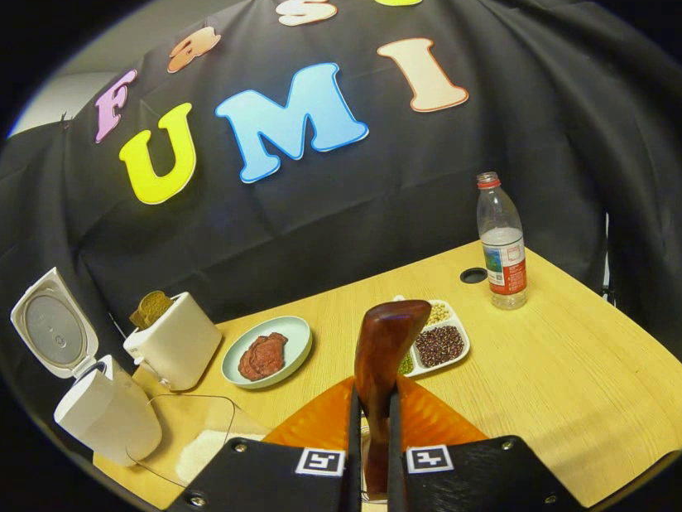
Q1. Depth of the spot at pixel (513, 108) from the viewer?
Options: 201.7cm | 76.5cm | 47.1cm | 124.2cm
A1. 47.1cm

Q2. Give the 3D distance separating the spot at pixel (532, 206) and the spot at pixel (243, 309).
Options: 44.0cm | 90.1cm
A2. 90.1cm

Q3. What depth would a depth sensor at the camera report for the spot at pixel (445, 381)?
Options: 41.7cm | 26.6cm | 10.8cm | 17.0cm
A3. 26.6cm

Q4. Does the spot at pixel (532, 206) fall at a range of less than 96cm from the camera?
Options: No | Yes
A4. Yes

